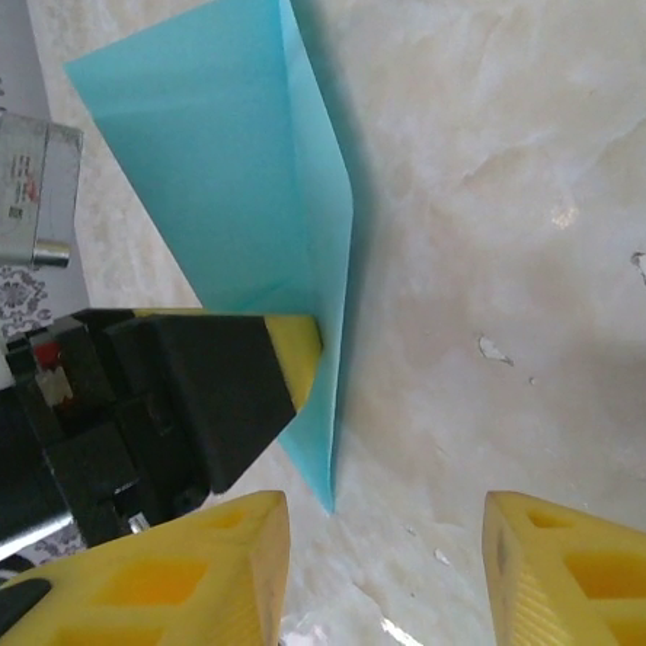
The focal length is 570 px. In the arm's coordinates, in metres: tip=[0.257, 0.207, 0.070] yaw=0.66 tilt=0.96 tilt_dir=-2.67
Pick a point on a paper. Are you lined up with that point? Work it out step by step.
Paper: pixel (205, 106)
Spot straight below the gripper: (605, 414)
Offset right in the picture ≈ -0.145 m
Offset up in the picture ≈ 0.069 m
Picture right, in the arm's axes = (cos(yaw), sin(yaw)) = (cos(0.66), sin(0.66)) = (0.790, 0.613)
Picture up, in the arm's axes = (-sin(yaw), cos(yaw)) = (-0.613, 0.790)
Move = offset right × picture right + offset up × picture up = -0.145 × (0.790, 0.613) + 0.069 × (-0.613, 0.790) = (-0.157, -0.034) m
Target = tip + move = (0.257, 0.207) + (-0.157, -0.034) = (0.100, 0.173) m
Distance to move = √((-0.157)² + (-0.034)²) = 0.161 m
Lined up (within 0.02 m)? 0.161 ≥ 0.02, so no
